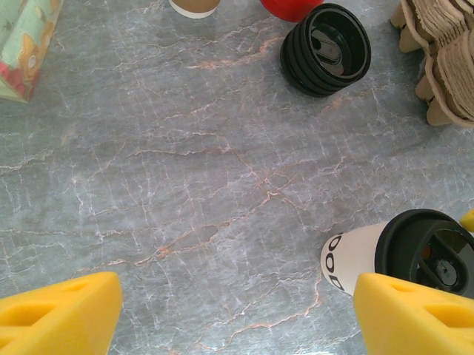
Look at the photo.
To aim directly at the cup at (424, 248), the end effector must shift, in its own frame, down.
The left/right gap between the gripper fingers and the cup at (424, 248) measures 5.2 inches right.
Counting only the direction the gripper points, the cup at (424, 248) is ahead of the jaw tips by 3.8 inches.
